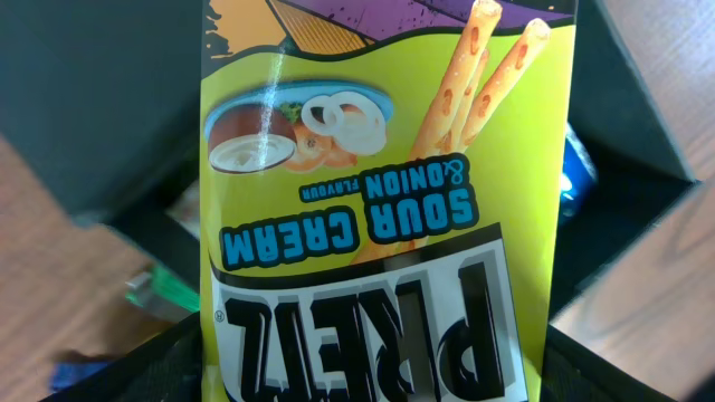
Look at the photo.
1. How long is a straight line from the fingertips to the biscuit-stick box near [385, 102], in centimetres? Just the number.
5.9
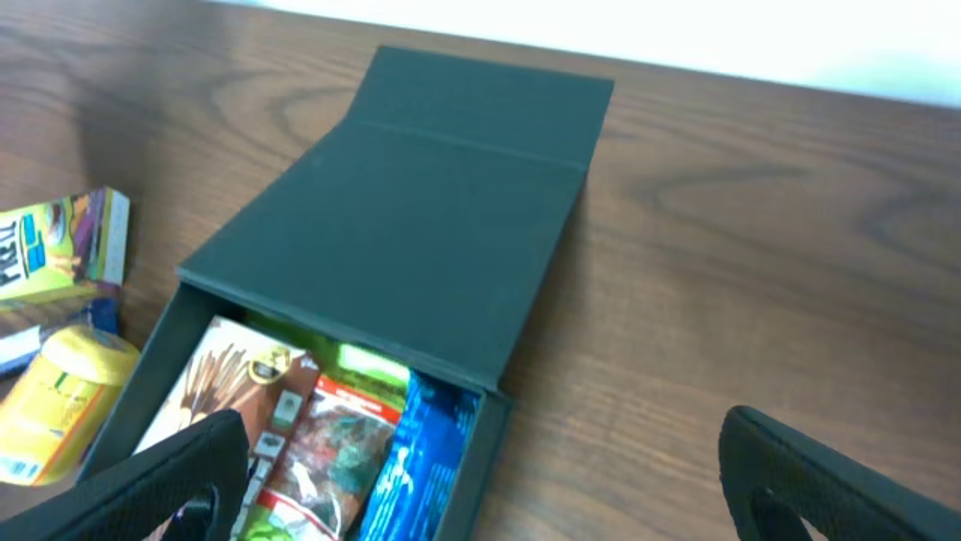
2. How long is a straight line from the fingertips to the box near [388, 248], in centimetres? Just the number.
20.9
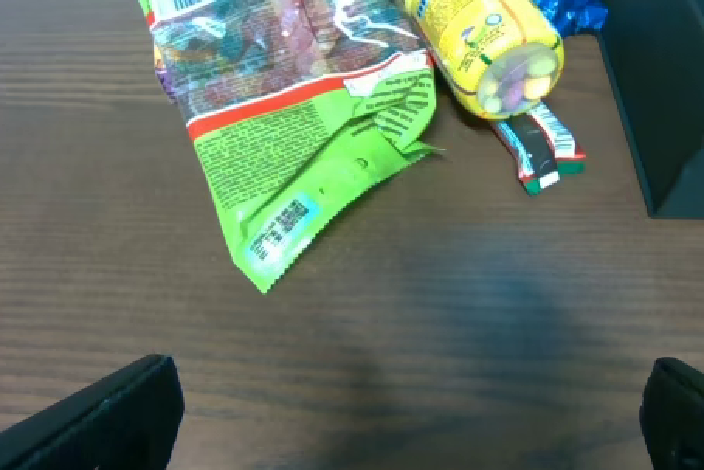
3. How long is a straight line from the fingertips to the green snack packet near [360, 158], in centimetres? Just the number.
16.6
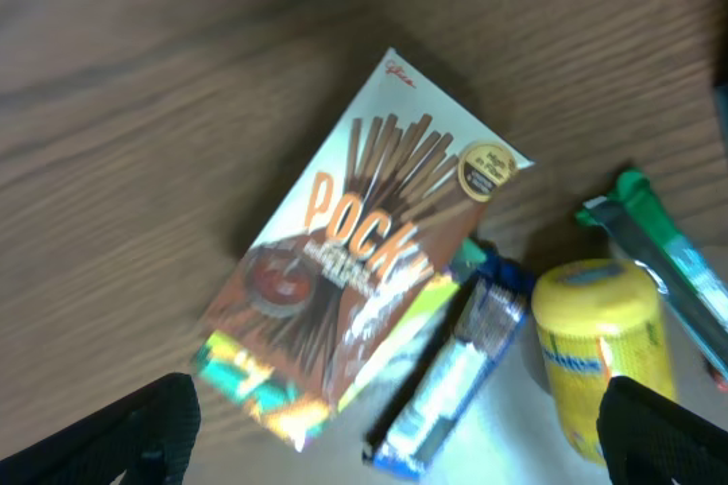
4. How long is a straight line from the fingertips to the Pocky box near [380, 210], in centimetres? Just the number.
10.0
